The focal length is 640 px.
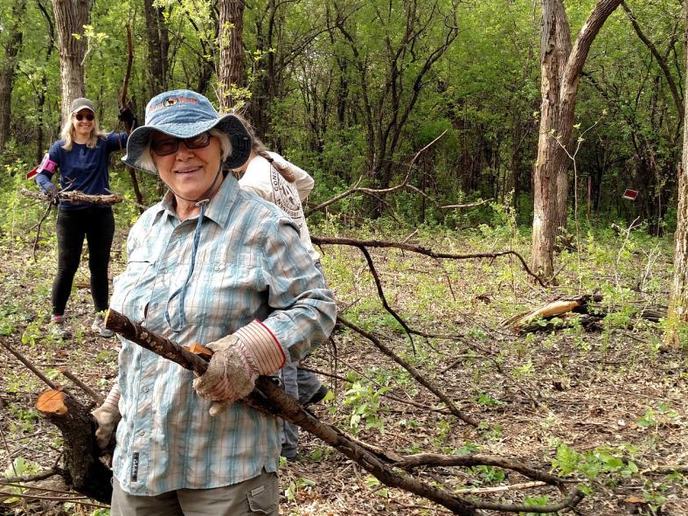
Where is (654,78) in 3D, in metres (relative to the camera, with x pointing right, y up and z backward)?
(9.21, 5.35, -19.34)

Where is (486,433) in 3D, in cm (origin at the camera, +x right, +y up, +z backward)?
(97, -120, -443)

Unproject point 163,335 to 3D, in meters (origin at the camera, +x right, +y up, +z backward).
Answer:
(-0.50, -0.21, -1.74)

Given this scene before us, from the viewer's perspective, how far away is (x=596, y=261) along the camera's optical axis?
282 inches

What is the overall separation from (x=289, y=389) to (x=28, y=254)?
8386 millimetres

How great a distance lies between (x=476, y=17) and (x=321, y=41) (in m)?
4.61

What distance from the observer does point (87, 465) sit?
6.92 feet

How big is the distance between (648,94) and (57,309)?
1927cm

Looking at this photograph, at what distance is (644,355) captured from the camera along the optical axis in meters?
6.07

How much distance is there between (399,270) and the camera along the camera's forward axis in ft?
31.6

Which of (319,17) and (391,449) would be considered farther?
(319,17)

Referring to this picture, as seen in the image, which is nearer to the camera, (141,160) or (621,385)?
(141,160)

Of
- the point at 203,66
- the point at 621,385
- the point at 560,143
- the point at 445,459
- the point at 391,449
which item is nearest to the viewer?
the point at 445,459

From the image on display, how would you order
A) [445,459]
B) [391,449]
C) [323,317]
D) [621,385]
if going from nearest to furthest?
1. [323,317]
2. [445,459]
3. [391,449]
4. [621,385]

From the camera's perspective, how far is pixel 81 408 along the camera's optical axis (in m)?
1.98

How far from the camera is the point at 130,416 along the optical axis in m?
1.77

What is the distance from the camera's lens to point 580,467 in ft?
12.6

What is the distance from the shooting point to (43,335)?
582 cm

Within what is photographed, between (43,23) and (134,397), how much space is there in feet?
58.5

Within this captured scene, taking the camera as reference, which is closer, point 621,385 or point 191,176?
point 191,176

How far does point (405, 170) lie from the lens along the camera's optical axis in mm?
20184

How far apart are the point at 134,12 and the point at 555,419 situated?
47.8 ft

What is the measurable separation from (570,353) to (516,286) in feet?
9.18
